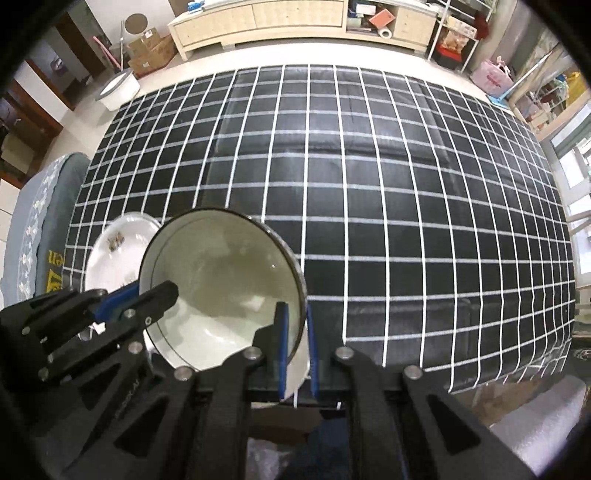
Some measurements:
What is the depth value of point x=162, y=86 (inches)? 15 inches
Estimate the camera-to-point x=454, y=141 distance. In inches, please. 12 inches
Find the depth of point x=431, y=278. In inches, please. 10 inches
